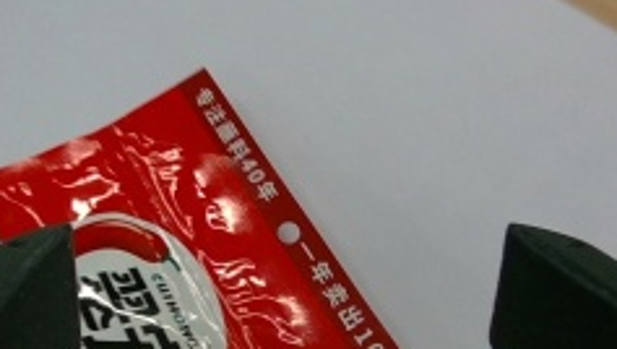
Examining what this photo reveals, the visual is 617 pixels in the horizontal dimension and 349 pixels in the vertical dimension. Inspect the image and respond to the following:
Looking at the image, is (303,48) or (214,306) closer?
(214,306)

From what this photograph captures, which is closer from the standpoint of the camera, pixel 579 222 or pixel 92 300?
pixel 92 300

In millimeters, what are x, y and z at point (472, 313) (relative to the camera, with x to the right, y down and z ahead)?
(62, 53, 221)

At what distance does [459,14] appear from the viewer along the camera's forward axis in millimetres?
336

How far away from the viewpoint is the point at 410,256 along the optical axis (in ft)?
0.754

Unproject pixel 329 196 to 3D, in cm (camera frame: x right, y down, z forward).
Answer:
(0.8, 0.9, 23.8)

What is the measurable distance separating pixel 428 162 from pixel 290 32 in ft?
0.318

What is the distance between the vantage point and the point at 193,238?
0.655ft

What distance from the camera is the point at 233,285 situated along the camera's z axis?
19.2cm

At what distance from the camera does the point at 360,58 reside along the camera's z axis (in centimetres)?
29.4

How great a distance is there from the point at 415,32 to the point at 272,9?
7.7 centimetres

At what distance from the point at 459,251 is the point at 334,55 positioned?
4.55 inches

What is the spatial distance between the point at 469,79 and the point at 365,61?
0.179 ft

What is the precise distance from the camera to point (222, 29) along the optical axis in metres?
0.284

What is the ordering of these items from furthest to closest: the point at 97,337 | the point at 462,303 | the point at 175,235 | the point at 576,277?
the point at 462,303, the point at 175,235, the point at 97,337, the point at 576,277

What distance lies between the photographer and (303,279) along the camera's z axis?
7.64 inches

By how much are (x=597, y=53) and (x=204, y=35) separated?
0.720 feet

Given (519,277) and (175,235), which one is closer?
(519,277)

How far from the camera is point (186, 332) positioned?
7.09 inches

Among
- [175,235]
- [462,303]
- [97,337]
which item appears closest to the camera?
[97,337]

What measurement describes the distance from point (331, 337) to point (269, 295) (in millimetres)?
25

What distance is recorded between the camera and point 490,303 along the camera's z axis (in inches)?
8.88

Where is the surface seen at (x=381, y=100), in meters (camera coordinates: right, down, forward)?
(0.034, -0.035, 0.280)
